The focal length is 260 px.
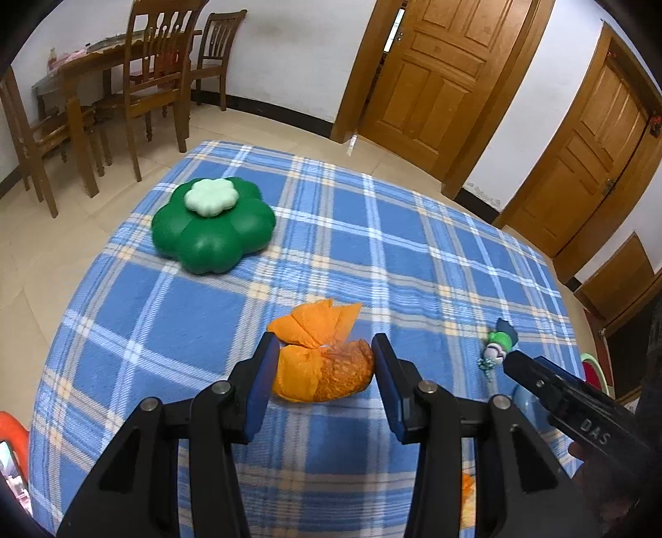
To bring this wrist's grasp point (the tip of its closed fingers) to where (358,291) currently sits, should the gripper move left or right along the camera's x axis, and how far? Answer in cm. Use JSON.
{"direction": "right", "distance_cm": 2.3}

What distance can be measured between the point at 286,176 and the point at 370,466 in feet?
0.870

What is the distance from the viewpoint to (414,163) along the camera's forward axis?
1.782 meters

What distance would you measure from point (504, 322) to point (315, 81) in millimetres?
1841

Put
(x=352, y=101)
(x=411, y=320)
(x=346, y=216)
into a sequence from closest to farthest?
(x=411, y=320) < (x=346, y=216) < (x=352, y=101)

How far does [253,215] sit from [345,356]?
11.5 cm

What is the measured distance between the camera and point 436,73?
124.0cm

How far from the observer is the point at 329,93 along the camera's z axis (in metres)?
1.428

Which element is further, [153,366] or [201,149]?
[201,149]

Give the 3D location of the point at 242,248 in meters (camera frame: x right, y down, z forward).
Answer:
(-0.059, -0.018, 0.167)

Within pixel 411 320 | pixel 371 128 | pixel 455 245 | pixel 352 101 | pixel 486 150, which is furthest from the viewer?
pixel 371 128

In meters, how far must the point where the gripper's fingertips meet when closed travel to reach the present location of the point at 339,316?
0.018

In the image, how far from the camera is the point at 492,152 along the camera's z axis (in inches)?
48.98

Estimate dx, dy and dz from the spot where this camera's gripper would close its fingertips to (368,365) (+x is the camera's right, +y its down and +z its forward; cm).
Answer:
(2.0, 1.0, -1.3)

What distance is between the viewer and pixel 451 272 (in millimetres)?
230

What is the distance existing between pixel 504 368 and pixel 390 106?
2.000m

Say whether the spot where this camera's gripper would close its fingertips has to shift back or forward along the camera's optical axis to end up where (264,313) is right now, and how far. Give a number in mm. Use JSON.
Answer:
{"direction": "forward", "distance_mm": 25}

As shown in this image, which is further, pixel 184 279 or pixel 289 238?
pixel 289 238

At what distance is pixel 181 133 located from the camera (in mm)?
1112

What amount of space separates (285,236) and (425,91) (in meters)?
1.878

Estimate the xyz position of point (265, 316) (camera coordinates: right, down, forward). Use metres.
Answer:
(-0.040, 0.027, 0.155)

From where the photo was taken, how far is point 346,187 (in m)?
0.270

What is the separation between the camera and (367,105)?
166.7 centimetres

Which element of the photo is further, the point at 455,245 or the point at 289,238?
the point at 455,245

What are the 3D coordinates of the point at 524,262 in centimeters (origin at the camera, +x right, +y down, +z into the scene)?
(29.1, -1.6, 29.5)

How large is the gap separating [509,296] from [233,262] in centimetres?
28.0

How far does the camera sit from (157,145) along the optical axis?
1200 mm
